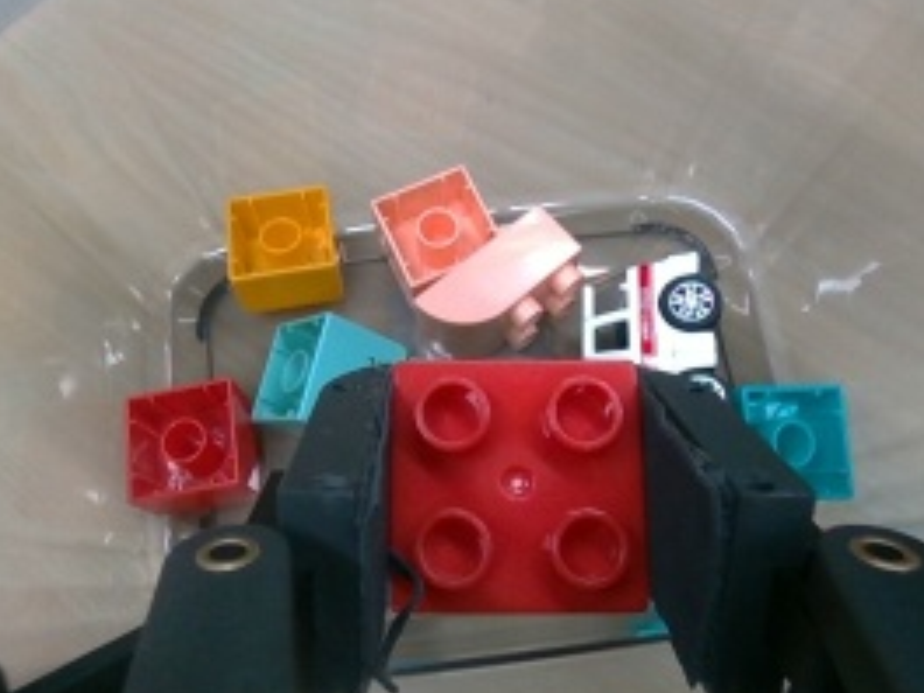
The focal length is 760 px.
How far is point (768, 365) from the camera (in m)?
0.245
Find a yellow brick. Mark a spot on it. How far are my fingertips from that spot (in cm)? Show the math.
Where the fingertips would meet: pixel (506, 422), depth ≈ 11.2 cm
Yellow brick: pixel (285, 250), depth ≈ 23.2 cm
Ahead = object depth - fingertip depth = 23.2 - 11.2 = 12.0 cm
Right of the fingertips ≈ -5.8 cm
Down from the fingertips ≈ -4.5 cm
Total distance = √(ahead² + right² + down²) = √(12.0² + (-5.8)² + (-4.5)²) = 14.1 cm
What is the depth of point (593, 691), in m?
0.096
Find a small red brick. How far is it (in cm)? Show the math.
Location: (190, 446)
Edges: (127, 446), (257, 446)
Span in pixels = 257 - 127 = 130 px
True span ≈ 3.7 cm
Distance from the camera = focal length × true span / span in pixels = 760 × 3.7 / 130 = 21.6 cm
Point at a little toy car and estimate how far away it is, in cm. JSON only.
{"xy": [652, 309], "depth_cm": 20.8}
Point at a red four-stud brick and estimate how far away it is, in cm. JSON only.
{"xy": [516, 484], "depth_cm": 9.4}
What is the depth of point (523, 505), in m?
0.093
